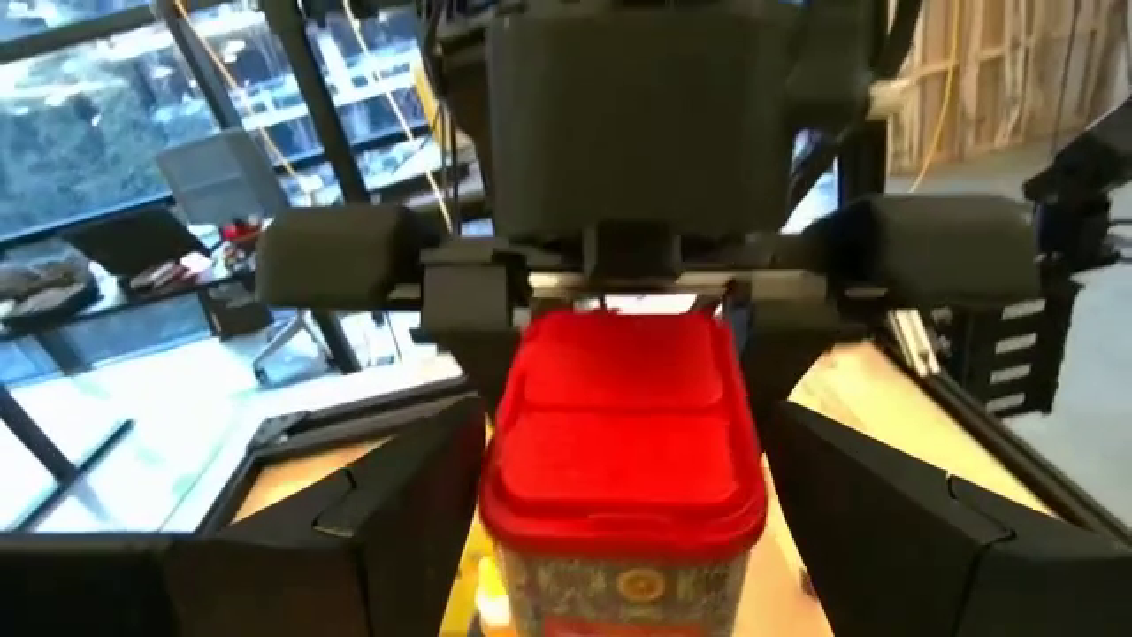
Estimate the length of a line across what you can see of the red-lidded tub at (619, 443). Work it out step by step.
True size ~ 4.6 cm
Opposite edges: (481, 472), (763, 472)
Size in the image = 763 - 481 = 282 px
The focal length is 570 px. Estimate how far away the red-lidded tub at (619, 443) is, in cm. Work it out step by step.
Distance from the camera = focal length * true size / size in the image = 570 * 4.6 / 282 = 9.3 cm
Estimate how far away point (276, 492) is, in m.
0.631
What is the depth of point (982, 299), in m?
0.130
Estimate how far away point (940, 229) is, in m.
0.130
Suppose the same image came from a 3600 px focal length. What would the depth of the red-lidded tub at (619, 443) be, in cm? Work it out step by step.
Distance from the camera = focal length * true size / size in the image = 3600 * 4.6 / 282 = 58.7 cm
